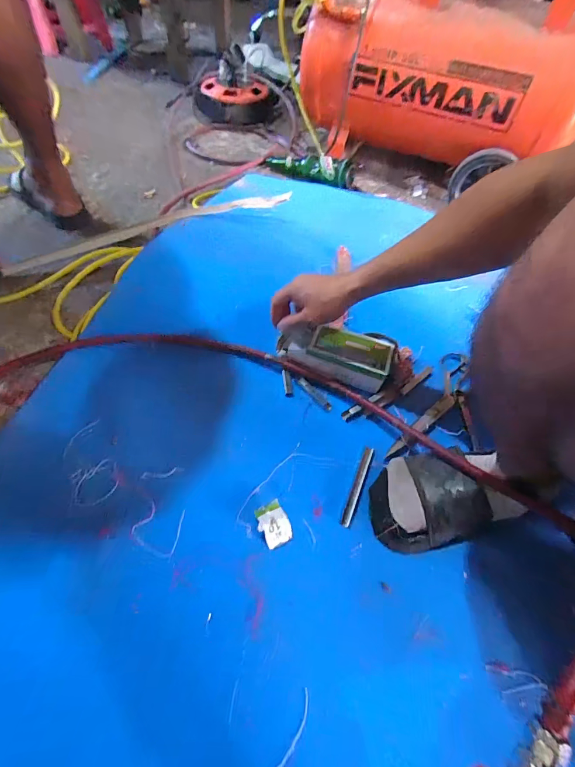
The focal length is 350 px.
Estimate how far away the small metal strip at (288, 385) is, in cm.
52.8
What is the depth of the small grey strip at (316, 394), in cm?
52.0
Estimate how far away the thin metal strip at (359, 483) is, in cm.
44.1
